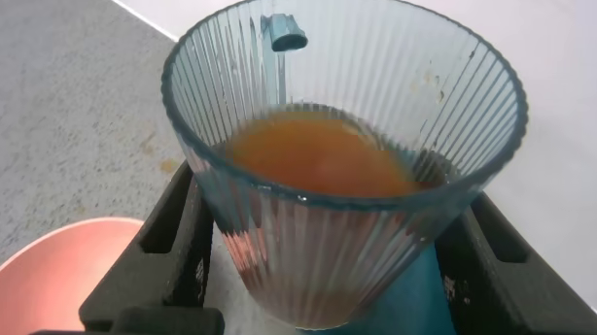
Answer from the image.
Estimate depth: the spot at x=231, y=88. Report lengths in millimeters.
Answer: It's about 117 millimeters away.
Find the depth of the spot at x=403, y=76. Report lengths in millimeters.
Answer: 121 millimeters from the camera.
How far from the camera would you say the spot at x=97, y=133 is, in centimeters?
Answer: 39 centimeters or so.
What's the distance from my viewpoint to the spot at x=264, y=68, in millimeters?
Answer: That's 125 millimeters.
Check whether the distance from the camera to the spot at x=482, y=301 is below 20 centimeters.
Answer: yes
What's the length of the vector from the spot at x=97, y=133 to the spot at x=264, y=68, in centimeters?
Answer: The distance is about 35 centimeters.
